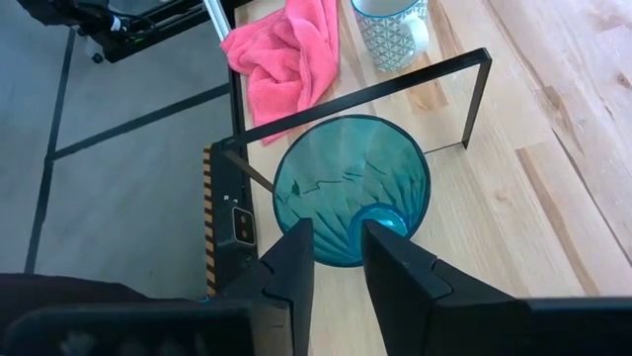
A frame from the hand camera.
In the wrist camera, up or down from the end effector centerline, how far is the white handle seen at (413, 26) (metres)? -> 0.087 up
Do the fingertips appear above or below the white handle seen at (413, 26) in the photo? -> below
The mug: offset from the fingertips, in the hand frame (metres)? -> 0.075 right, 0.084 up, 0.293 forward
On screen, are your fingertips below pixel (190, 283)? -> no
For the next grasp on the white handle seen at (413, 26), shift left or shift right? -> right
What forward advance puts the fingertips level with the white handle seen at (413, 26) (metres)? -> 0.279
